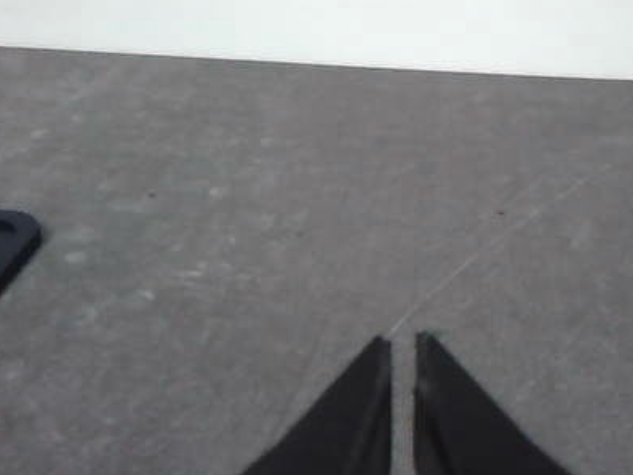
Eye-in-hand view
What distance is the spot at 561,205 from the camera at?
47.3 cm
Which is farther out, the spot at 154,251 or the spot at 56,123?
The spot at 56,123
Is the spot at 224,379 nearer to the camera than the spot at 80,203, or the other way round?
The spot at 224,379
